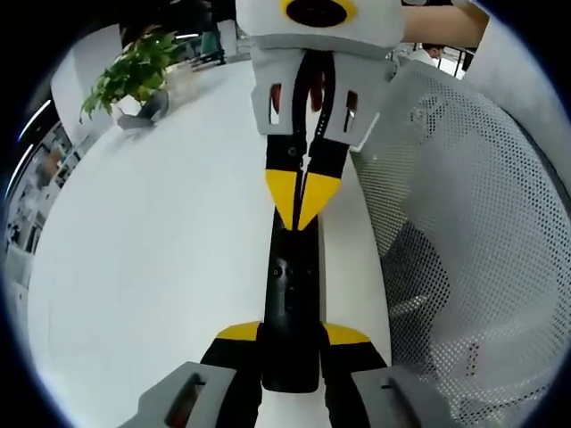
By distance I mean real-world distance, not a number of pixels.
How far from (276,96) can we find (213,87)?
0.602 metres

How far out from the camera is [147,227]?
174 mm

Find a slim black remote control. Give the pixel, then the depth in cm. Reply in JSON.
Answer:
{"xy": [290, 293], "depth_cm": 12.3}

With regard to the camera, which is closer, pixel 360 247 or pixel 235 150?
pixel 360 247

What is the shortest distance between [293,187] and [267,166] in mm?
22

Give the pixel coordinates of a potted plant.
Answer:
(133, 76)

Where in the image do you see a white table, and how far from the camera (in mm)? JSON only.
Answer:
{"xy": [152, 250], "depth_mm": 159}

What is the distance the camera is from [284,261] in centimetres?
13.7

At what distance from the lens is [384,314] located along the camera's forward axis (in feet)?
0.413

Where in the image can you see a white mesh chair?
[464,223]

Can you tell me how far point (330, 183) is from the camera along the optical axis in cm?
11.3

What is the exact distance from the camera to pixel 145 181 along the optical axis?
21.8cm

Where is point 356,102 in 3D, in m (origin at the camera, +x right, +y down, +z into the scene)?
(0.036, -0.073, 0.088)

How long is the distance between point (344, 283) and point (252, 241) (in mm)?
86

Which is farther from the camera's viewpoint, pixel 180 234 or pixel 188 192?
pixel 188 192

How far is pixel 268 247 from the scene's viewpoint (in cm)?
16.0

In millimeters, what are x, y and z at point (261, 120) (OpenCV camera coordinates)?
(-20, -65, 100)

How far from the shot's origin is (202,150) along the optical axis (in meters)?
0.244

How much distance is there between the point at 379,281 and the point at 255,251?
0.108m

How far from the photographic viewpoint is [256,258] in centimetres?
15.5
